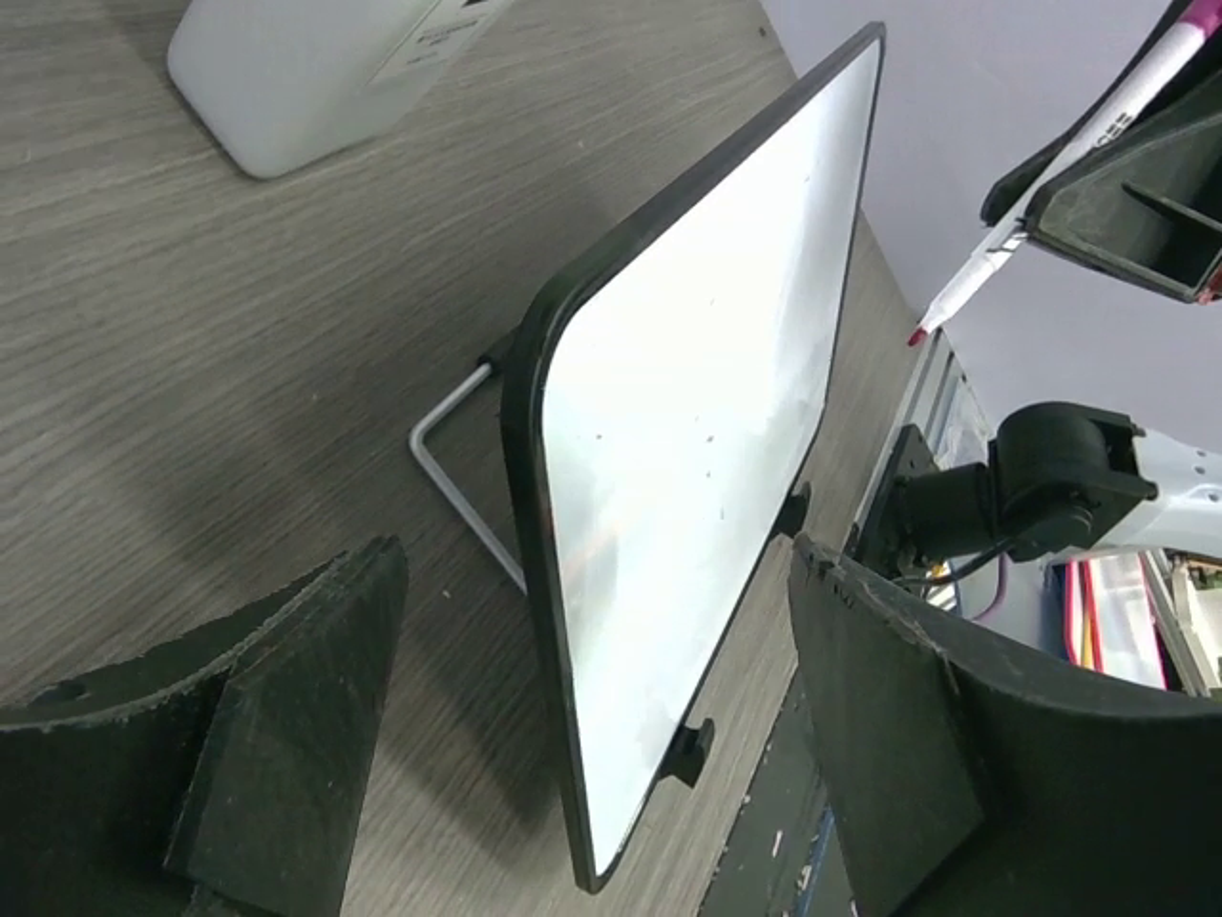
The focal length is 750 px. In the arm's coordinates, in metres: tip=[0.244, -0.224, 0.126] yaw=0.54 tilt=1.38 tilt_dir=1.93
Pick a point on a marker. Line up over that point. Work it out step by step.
Marker: pixel (1121, 115)
Where the gripper would land: (586, 557)
Error right in the image ≈ 0.138 m
Error up in the image ≈ 0.155 m
Image right, in the arm's axes = (cos(yaw), sin(yaw)) = (cos(0.54), sin(0.54)) = (0.858, 0.514)
Image up, in the arm's axes = (-sin(yaw), cos(yaw)) = (-0.514, 0.858)
Move = error right × image right + error up × image up = 0.138 × (0.858, 0.514) + 0.155 × (-0.514, 0.858) = (0.039, 0.204) m
Goal = tip + move = (0.244, -0.224) + (0.039, 0.204) = (0.283, -0.020) m
Length of the move = √(0.039² + 0.204²) = 0.208 m
Lined up already (within 0.02 m)? 0.208 ≥ 0.02, so no
